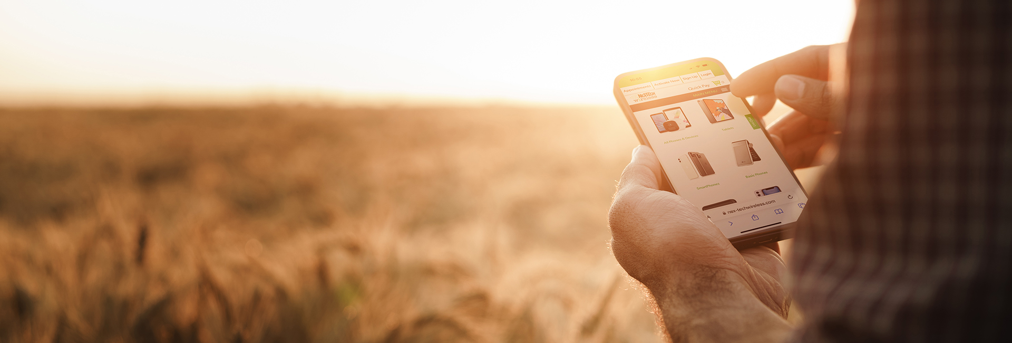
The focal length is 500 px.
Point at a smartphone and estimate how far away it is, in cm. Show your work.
Position in the image: (706, 159)
Edges: (645, 70), (788, 236)
Apparent size = √((788 - 645)² + (236 - 70)²) = 219 px
True size ≈ 14.6 cm
Distance = focal length × true size / apparent size = 500 × 14.6 / 219 = 33.3 cm
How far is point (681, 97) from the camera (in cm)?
35.6
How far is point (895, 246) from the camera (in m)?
0.131
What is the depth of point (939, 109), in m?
0.126
